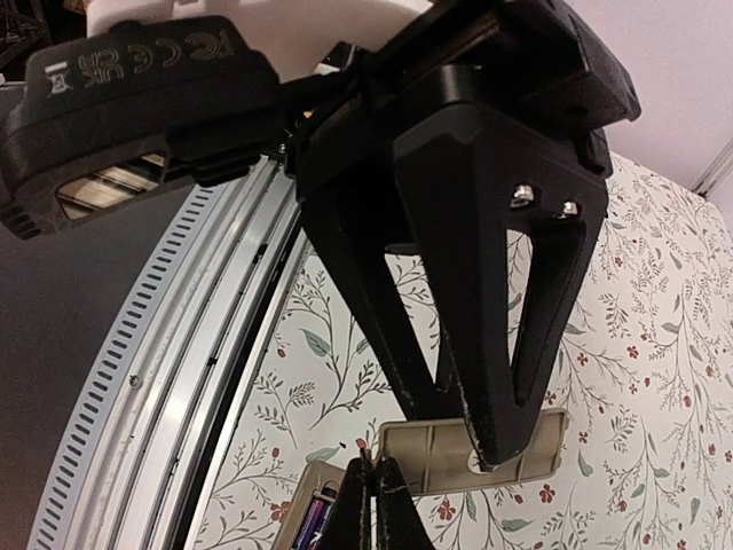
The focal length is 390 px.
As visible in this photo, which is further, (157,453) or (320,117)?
(157,453)

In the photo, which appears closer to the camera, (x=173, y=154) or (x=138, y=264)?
(x=173, y=154)

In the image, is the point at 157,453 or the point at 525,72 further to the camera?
the point at 157,453

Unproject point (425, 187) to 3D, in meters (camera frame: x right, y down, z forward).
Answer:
(0.011, -0.016, 0.074)

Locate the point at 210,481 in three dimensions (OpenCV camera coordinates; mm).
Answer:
(-128, 170, 268)

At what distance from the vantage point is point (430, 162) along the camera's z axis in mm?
71

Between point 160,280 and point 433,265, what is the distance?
35.0cm

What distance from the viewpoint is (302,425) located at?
0.989ft

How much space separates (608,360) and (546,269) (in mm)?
350

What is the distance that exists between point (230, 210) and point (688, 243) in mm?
677

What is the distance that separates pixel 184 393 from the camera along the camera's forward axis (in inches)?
11.81

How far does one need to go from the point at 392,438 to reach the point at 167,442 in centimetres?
27.0

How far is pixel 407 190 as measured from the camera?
77 millimetres

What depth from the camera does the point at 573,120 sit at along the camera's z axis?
0.278ft

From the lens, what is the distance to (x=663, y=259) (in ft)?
1.50

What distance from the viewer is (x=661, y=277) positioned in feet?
1.43

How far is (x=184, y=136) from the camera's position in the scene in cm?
5.7

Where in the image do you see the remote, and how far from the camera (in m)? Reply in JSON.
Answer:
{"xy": [300, 510], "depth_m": 0.247}
